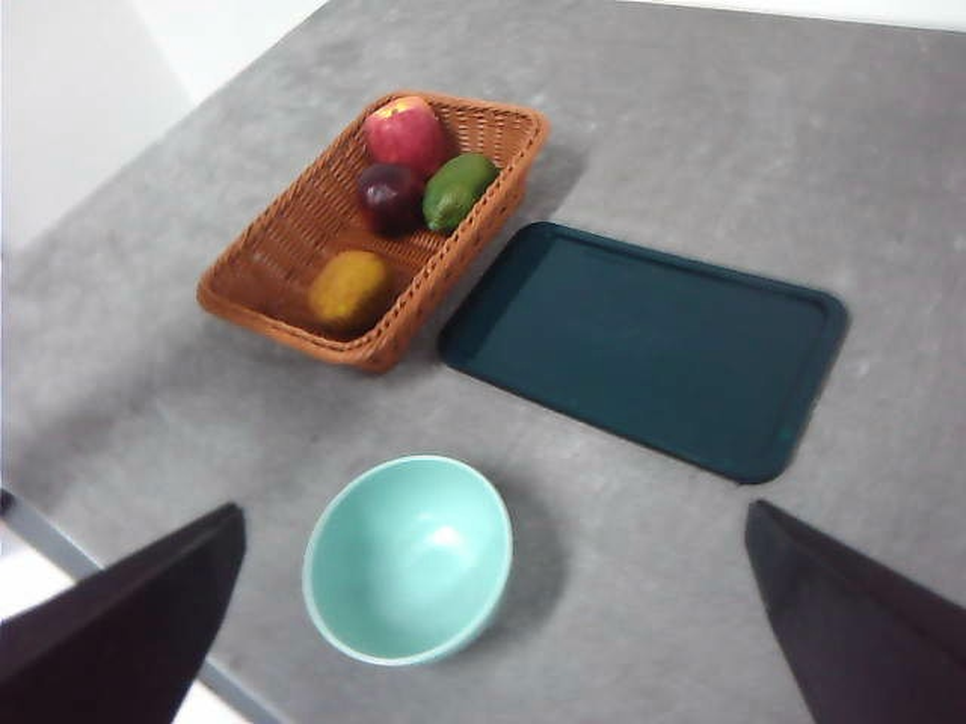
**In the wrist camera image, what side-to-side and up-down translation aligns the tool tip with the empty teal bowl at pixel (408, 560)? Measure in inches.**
left 2; down 8

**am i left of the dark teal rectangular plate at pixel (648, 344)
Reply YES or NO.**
YES.

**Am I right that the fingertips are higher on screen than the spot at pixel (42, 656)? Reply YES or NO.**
YES.

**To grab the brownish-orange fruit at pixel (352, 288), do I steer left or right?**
left

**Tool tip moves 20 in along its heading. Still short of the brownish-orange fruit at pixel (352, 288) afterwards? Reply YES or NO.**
NO.

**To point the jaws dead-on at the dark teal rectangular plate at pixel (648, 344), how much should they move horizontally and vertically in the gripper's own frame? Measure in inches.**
right 4; down 4

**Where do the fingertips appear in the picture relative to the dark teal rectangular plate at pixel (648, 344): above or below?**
Below.

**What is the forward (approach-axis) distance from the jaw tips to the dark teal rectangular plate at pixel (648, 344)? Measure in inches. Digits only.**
14

